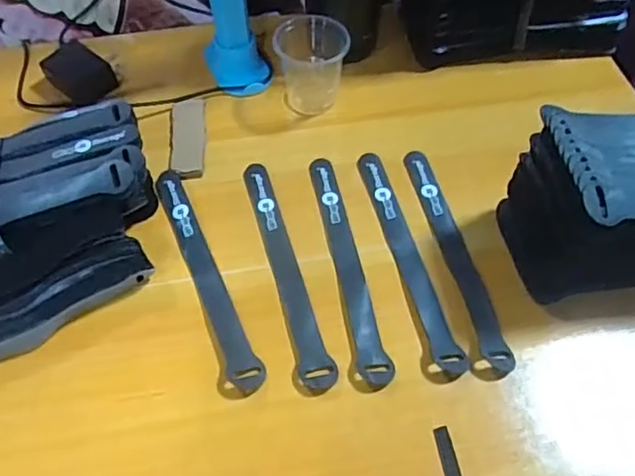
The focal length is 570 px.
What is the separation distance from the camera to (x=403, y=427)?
0.364 metres

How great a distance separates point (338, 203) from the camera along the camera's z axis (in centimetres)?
47.3

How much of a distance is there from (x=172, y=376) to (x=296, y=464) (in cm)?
10.2

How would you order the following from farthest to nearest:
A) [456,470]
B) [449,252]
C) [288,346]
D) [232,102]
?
[232,102] > [449,252] > [288,346] > [456,470]

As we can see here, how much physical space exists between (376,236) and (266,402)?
0.157 m

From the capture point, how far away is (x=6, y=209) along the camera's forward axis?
42.4 cm

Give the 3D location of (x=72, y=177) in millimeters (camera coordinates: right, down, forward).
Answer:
(-190, -47, 441)

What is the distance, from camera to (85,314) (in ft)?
1.348

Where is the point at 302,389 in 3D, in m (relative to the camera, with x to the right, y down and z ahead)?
(-0.010, 0.101, 0.378)

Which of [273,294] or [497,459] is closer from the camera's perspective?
[497,459]

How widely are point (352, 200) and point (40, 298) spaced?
0.816 feet

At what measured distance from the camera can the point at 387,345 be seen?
0.397 metres

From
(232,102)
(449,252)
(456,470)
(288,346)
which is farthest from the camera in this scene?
(232,102)

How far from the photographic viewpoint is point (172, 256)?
1.456 feet

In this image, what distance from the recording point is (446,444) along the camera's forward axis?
14.15 inches

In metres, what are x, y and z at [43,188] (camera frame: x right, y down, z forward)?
(-0.210, -0.038, 0.435)

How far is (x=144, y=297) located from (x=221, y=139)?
173 mm

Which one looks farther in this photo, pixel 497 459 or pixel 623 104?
pixel 623 104

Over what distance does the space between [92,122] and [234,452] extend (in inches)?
11.75

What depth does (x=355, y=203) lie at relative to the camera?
0.472 m

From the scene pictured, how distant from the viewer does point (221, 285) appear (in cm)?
42.6

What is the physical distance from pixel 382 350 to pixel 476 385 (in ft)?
0.217

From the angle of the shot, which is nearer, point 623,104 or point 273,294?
point 273,294
